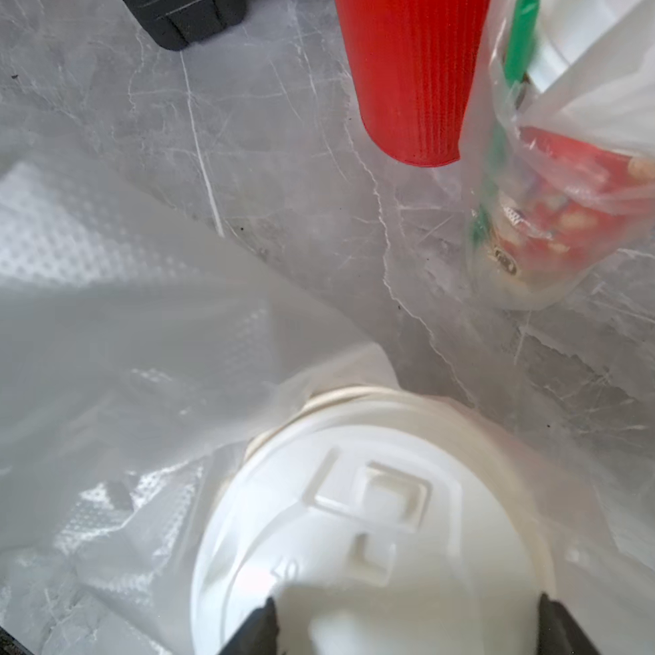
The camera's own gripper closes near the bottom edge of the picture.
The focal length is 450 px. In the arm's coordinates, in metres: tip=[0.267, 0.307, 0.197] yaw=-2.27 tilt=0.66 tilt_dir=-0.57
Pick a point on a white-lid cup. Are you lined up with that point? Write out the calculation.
White-lid cup: at (366, 527)
Going straight down, the gripper lands at: (396, 634)
Error right in the image ≈ -0.005 m
Error up in the image ≈ 0.022 m
Image right, in the arm's axes = (cos(yaw), sin(yaw)) = (cos(-2.27), sin(-2.27)) = (-0.644, -0.765)
Image up, in the arm's axes = (-sin(yaw), cos(yaw)) = (0.765, -0.644)
Move = error right × image right + error up × image up = -0.005 × (-0.644, -0.765) + 0.022 × (0.765, -0.644) = (0.020, -0.010) m
Target = tip + move = (0.267, 0.307) + (0.020, -0.010) = (0.287, 0.297) m
Distance to move = √(0.020² + (-0.010)²) = 0.022 m
Lined up (within 0.02 m)? 0.022 ≥ 0.02, so no
